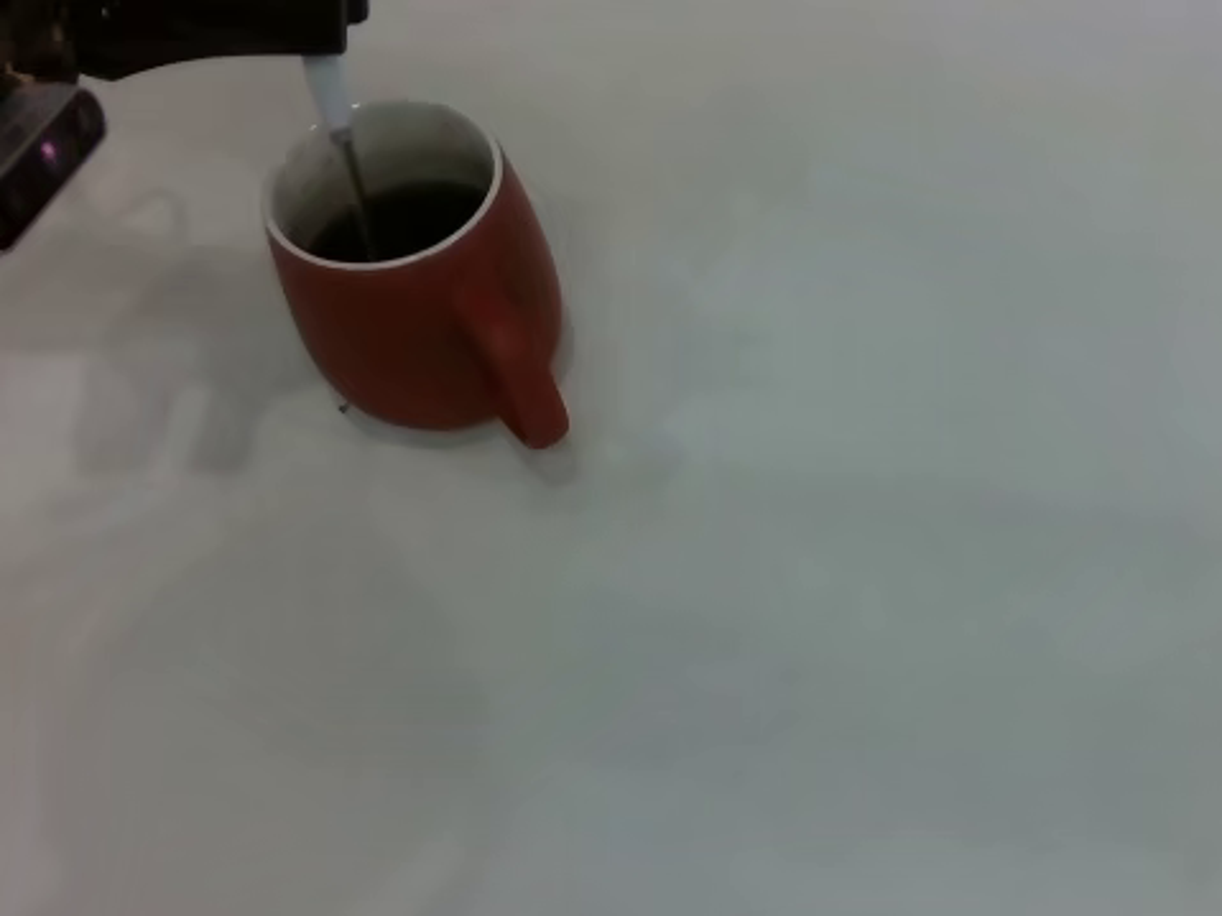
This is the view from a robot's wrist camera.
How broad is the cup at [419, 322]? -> 9.3cm
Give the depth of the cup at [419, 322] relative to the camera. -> 53.8cm
